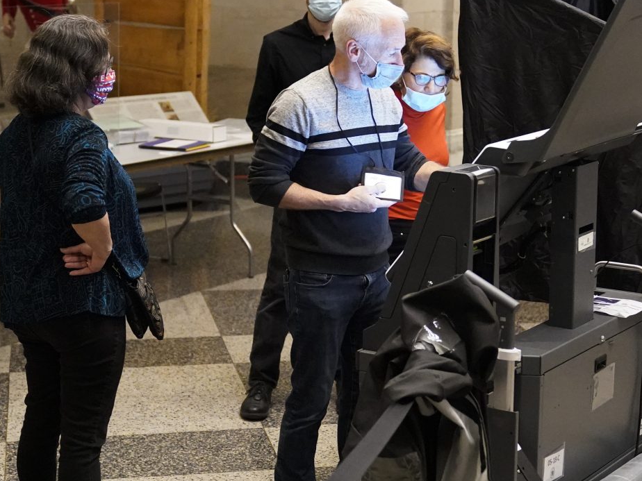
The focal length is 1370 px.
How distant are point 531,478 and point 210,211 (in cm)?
579

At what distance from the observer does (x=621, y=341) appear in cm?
362

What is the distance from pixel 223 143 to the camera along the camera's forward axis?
7.31 metres

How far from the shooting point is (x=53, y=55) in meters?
3.41

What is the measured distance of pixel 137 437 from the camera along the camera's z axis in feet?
16.3

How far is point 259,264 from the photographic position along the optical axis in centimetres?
753

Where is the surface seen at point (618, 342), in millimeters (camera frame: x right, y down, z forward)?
(783, 269, 3603)

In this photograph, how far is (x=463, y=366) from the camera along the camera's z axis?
2.82 metres

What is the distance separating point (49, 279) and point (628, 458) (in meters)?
1.63

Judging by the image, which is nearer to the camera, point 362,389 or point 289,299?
point 362,389

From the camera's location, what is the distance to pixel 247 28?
405 inches

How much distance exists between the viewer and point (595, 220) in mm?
3520

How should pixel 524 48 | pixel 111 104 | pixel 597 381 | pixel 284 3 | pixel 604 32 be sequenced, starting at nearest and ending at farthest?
pixel 604 32, pixel 597 381, pixel 524 48, pixel 111 104, pixel 284 3

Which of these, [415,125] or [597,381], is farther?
[415,125]

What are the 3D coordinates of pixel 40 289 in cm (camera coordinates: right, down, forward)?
(-70, 12, 347)

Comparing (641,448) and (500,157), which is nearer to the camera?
(500,157)

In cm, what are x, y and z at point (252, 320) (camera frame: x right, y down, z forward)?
(-32, 38, 648)

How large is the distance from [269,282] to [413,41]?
120 cm

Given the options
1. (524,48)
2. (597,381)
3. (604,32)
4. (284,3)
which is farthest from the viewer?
(284,3)

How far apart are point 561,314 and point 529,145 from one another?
1.77 ft

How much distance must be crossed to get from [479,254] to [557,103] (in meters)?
1.07

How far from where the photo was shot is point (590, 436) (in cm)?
354

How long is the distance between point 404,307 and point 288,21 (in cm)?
741
